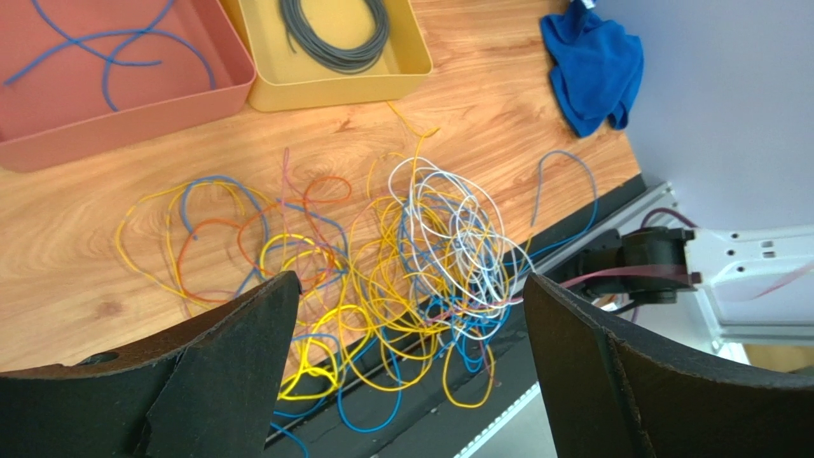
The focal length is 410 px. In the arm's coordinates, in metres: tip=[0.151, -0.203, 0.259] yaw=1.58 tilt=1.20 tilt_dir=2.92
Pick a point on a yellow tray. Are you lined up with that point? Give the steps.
Yellow tray: at (295, 84)
Going straight down, the gripper lands at: (266, 317)
Offset right in the image ≈ -0.006 m (as if seen from straight overhead; perspective puts the point's pixel right of the landing spot)
Offset up in the image ≈ 0.194 m
Image right, in the arm's axes = (cos(yaw), sin(yaw)) = (cos(1.58), sin(1.58)) = (-0.009, 1.000)
Image up, in the arm's axes = (-sin(yaw), cos(yaw)) = (-1.000, -0.009)
Move = offset right × image right + offset up × image up = -0.006 × (-0.009, 1.000) + 0.194 × (-1.000, -0.009) = (-0.194, -0.008) m
New position = tip + move = (0.151, -0.203) + (-0.194, -0.008) = (-0.043, -0.211) m
Distance to move = √((-0.194)² + (-0.008)²) = 0.194 m
Lined up (within 0.02 m)? 0.194 ≥ 0.02, so no
